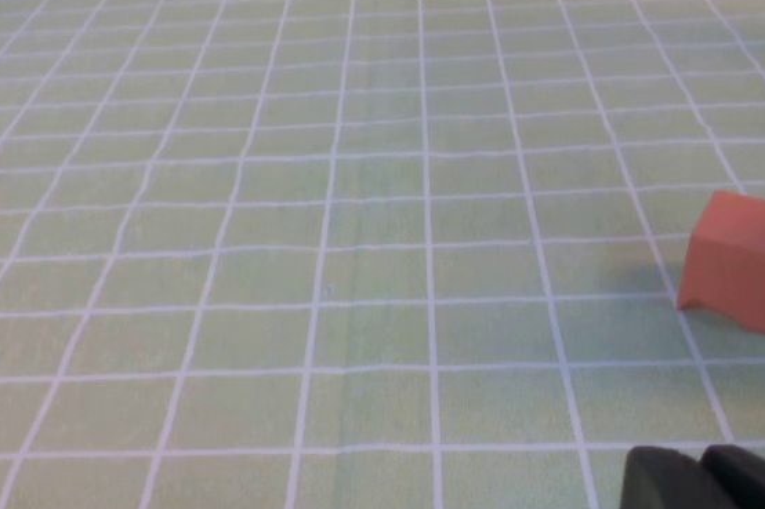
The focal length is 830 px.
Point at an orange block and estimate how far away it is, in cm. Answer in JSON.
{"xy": [744, 260], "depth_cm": 31.0}
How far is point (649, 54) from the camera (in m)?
0.518
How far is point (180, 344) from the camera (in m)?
0.347
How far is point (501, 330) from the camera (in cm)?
33.7
